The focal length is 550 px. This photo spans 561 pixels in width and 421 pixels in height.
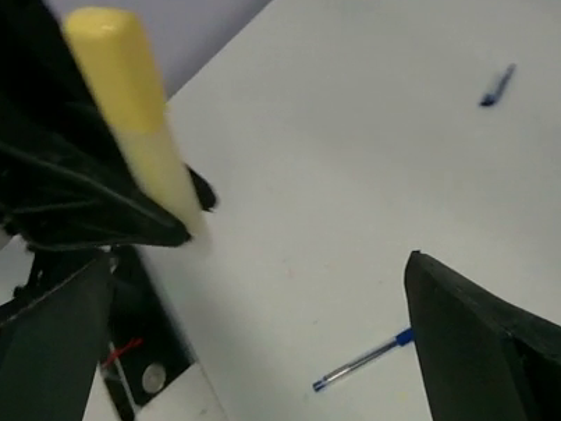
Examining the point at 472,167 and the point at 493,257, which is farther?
the point at 472,167

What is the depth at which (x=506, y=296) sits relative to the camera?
43.4cm

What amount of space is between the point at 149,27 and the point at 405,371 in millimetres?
540

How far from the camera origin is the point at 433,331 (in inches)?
5.03

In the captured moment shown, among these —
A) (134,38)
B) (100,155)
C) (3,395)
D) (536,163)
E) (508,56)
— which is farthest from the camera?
(508,56)

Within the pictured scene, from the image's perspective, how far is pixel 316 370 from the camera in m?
0.49

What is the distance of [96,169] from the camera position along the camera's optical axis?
219 mm

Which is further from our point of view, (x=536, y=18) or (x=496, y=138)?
(x=536, y=18)

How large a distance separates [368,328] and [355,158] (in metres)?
0.18

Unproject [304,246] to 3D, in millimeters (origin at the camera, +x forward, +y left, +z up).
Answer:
(548, -23, -35)

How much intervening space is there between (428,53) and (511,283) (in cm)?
26.4

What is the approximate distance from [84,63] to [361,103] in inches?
17.70

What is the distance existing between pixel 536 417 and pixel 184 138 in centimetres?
66.5

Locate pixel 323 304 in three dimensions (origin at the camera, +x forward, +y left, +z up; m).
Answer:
(0.510, -0.040, -0.086)

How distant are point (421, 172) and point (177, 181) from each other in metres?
0.35

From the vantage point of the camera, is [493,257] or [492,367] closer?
[492,367]

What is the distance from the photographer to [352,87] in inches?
23.88

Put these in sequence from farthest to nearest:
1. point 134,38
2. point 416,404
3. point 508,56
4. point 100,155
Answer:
point 508,56 > point 416,404 > point 100,155 > point 134,38

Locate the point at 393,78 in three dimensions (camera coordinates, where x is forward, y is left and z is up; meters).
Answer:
(0.583, -0.120, 0.140)

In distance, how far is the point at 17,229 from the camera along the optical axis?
24.5 centimetres

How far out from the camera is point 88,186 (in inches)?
8.68

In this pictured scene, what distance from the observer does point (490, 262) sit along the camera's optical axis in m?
0.45

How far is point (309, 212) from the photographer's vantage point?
0.56 m
